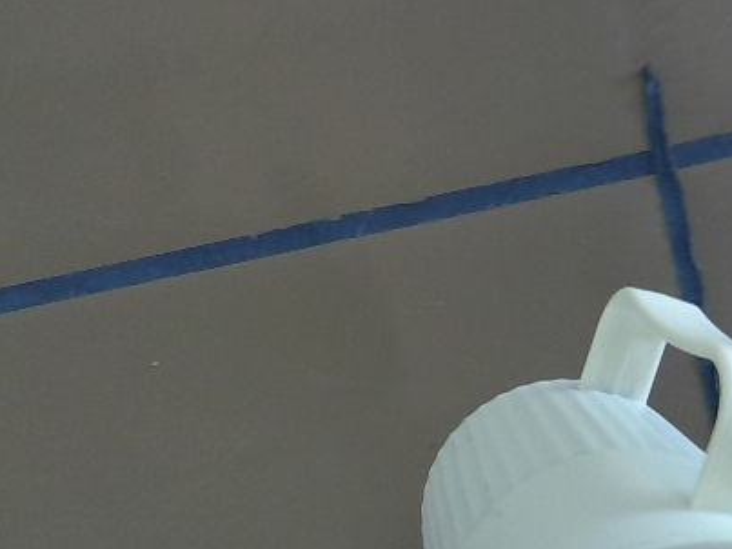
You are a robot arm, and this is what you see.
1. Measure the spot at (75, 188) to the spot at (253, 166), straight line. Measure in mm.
around 70 mm
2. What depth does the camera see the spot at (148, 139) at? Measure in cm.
around 33.8 cm
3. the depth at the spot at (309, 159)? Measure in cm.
around 33.7 cm
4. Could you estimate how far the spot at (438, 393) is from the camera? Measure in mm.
around 337 mm
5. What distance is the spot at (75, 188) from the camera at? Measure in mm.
around 339 mm
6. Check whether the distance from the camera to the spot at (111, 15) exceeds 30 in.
no
